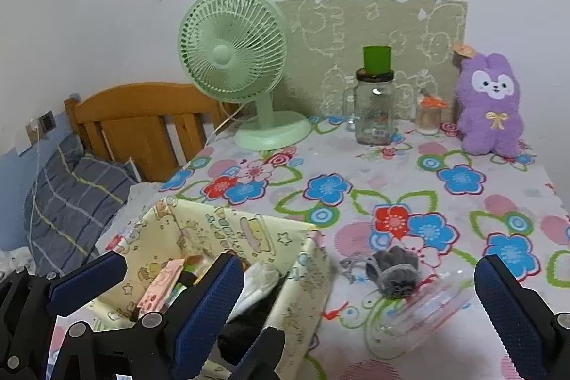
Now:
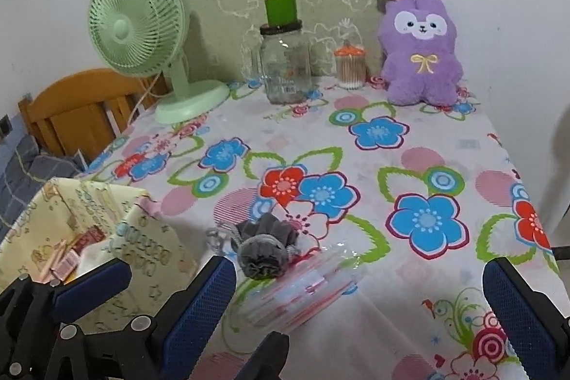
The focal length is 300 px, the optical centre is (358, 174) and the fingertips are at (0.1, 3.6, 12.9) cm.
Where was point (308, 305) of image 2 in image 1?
[440, 319]
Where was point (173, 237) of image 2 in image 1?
[327, 265]
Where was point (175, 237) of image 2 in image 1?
[328, 265]
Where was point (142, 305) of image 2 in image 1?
[306, 324]
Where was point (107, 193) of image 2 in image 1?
[258, 223]
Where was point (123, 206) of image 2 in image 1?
[278, 236]
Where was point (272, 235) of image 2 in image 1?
[411, 264]
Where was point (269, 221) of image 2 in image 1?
[402, 253]
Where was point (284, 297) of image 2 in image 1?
[423, 313]
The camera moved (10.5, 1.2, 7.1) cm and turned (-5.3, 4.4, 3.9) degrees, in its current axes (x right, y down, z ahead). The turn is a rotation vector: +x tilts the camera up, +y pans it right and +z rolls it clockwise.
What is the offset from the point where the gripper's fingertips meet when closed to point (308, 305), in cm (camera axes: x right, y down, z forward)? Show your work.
In image 1: (440, 319)
Lens distortion: too large to triangulate
Depth by eye: about 20.3 cm
Right of the camera: about -3.7 cm
Down from the camera: about 9.7 cm
From the fingertips = (right, down, depth) - fingertips = (-3.7, 9.7, 20.3) - (0.1, 3.6, 12.9) = (-3.8, 6.1, 7.4) cm
If I closed now, would that point be between the fingertips? no
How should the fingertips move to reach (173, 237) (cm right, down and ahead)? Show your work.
In image 1: (327, 265)
Lens distortion: too large to triangulate
Depth by eye: about 20.9 cm
Right of the camera: about -15.3 cm
Down from the camera: about 5.2 cm
From the fingertips = (right, down, depth) - fingertips = (-15.3, 5.2, 20.9) - (0.1, 3.6, 12.9) = (-15.4, 1.6, 8.0) cm
If I closed now, would that point be between the fingertips? no
